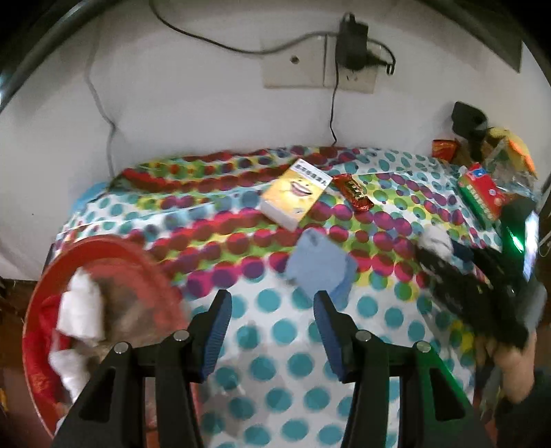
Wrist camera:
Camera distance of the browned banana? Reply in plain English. The camera can't see the browned banana from here.
Is distance camera to the yellow box smaller than 50 cm? yes
Work out how far pixel x=431, y=317 is from pixel x=284, y=109. Reply in plain English. The distance of pixel x=431, y=317 from pixel x=284, y=109 is about 33.8 cm.
Tell me the distance from the viewpoint to the blue folded cloth. Reply in plain English. Along the camera's viewing axis, the blue folded cloth is 18.3 cm out.
Where in the image do you see a red basin, and how far from the camera (in cm)? x=103, y=262, 22.4 cm
